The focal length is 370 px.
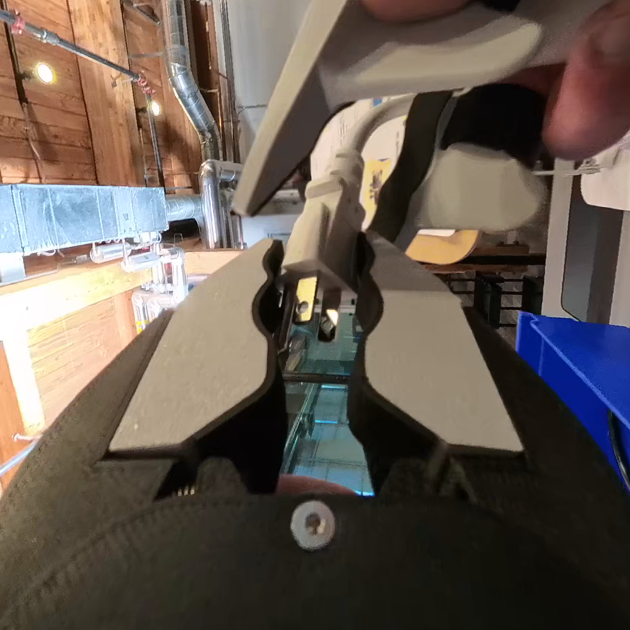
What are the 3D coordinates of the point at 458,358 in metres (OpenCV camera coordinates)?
(0.031, 0.009, 0.080)

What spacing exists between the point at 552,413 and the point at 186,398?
0.068 metres

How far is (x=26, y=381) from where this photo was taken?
2311 millimetres

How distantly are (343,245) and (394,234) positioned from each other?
45 mm

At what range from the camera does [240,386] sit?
7.4 cm

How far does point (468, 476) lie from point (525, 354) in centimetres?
42.7

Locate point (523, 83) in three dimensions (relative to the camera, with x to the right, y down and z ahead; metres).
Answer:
(0.073, -0.082, 0.119)

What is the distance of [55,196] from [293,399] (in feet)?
12.557

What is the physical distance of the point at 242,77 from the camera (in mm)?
4275

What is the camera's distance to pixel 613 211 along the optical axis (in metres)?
0.396

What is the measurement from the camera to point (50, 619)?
0.046 m

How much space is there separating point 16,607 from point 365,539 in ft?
0.139

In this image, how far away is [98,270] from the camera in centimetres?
245.1

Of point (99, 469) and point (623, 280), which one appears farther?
point (623, 280)

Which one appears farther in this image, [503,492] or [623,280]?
[623,280]

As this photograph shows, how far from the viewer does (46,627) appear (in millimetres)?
46

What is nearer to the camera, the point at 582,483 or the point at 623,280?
the point at 582,483

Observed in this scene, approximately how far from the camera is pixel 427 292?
3.83 inches

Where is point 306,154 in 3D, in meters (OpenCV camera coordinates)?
(-0.002, -0.044, 0.096)

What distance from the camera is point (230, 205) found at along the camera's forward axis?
3.394 metres
